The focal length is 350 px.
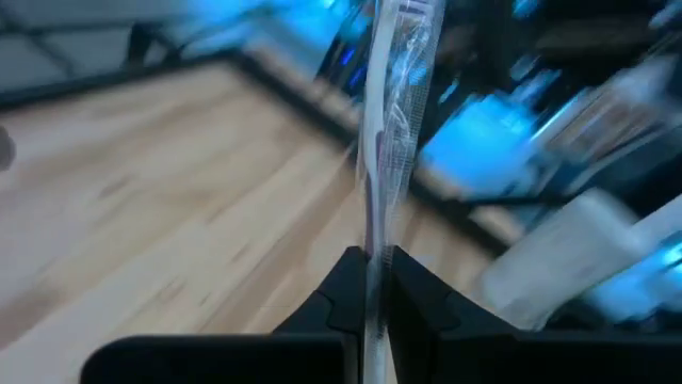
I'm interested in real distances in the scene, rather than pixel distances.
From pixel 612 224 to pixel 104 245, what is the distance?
585 millimetres

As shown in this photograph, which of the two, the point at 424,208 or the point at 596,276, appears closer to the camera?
the point at 596,276

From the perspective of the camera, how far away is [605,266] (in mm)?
437

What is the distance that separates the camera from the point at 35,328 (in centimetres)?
26.9

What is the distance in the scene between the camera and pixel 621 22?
0.594 feet

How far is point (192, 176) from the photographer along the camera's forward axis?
17.65 inches

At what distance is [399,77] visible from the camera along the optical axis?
0.331ft

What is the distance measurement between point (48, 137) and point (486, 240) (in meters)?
0.690

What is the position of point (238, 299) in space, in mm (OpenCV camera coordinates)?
(-111, 110, 364)

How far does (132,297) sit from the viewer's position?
317mm

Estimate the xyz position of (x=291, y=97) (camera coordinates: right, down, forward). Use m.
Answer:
(-0.103, -0.194, 0.687)

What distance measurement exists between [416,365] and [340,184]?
0.526 m

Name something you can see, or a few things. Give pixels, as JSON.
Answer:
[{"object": "brush", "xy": [394, 96]}]

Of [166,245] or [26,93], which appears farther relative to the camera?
[26,93]

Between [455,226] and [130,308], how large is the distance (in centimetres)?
53.5

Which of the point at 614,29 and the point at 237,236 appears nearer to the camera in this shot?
the point at 614,29

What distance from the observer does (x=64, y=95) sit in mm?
434

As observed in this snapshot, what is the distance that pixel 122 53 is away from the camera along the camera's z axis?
57.9 centimetres
